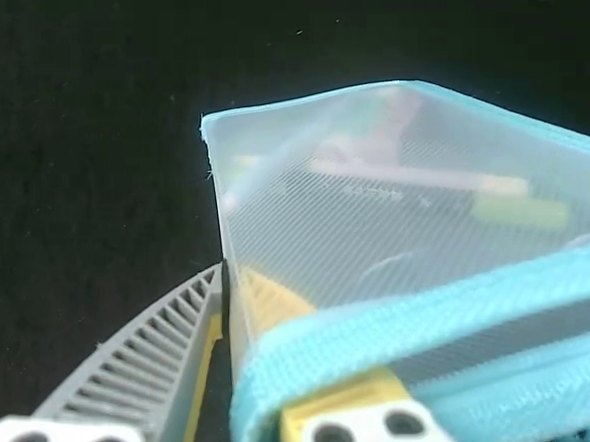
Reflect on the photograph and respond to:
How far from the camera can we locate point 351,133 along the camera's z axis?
0.268m

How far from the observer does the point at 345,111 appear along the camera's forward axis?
0.909 feet

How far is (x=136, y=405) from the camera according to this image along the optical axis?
85 millimetres

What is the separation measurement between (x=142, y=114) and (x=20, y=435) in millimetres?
260

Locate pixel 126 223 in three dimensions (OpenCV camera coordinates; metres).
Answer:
(-0.108, 0.002, 0.289)

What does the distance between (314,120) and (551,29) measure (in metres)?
0.172

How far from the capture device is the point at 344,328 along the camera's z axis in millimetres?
92

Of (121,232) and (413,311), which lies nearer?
(413,311)

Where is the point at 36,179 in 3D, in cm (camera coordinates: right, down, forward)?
(-17.0, -2.7, 29.4)

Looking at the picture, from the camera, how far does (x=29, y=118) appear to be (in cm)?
30.1

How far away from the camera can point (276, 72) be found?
0.993 ft

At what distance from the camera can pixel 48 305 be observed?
0.281 meters

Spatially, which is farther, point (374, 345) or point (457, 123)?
point (457, 123)

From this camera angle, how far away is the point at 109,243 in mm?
287

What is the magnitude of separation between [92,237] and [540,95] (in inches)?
11.76

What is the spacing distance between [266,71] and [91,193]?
14.0 centimetres
